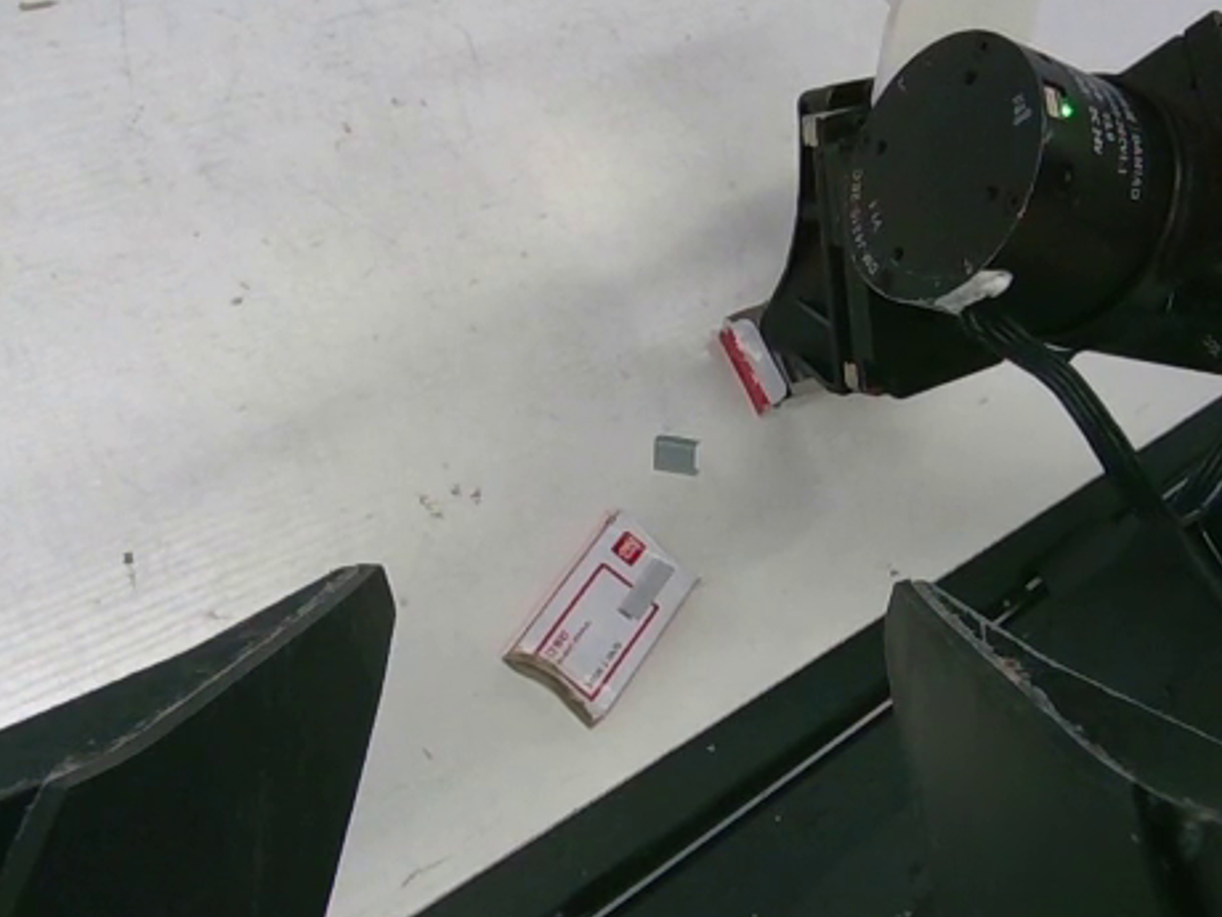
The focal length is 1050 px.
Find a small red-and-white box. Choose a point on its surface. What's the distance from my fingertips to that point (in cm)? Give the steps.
Where the fingertips would meet: at (634, 600), depth ≈ 14.9 cm
Small red-and-white box: at (596, 628), depth ≈ 36.5 cm
Forward = object depth - fingertip depth = 36.5 - 14.9 = 21.6 cm
Right of the fingertips ≈ -2.0 cm
Down from the fingertips ≈ 3.5 cm
Total distance = √(forward² + right² + down²) = √(21.6² + (-2.0)² + 3.5²) = 22.0 cm
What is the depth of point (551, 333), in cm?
40.6
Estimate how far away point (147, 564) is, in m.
0.330
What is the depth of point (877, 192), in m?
0.226
